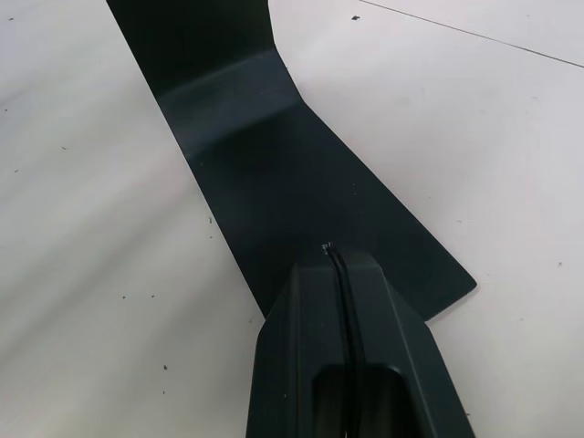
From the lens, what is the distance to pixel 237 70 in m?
0.135

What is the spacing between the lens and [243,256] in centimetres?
10.9

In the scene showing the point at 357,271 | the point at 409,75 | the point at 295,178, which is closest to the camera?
the point at 357,271

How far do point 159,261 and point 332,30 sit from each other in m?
0.134

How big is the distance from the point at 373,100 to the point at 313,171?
0.046m

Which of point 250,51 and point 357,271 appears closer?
point 357,271

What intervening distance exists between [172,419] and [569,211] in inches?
5.06

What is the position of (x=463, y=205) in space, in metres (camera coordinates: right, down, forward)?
(0.054, -0.004, 0.115)

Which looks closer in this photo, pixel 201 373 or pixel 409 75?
pixel 201 373

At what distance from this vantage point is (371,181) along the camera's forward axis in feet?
0.392

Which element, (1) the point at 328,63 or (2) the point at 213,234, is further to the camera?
(1) the point at 328,63

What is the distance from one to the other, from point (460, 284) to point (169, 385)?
3.27 inches

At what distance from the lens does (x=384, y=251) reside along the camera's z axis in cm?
10.5

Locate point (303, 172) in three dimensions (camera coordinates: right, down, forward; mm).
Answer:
(3, -16, 122)

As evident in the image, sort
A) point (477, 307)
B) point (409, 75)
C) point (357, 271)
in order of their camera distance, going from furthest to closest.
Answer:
point (409, 75), point (477, 307), point (357, 271)

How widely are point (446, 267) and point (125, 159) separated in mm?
122

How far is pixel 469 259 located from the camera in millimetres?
105

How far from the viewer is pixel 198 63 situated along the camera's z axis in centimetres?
12.7

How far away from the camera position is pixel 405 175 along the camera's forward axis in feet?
0.403

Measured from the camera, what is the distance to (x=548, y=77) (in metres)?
0.142

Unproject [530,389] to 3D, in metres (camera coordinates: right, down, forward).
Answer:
(0.057, 0.041, 0.086)

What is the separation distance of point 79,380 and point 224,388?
0.136 feet

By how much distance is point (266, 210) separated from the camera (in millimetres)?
116
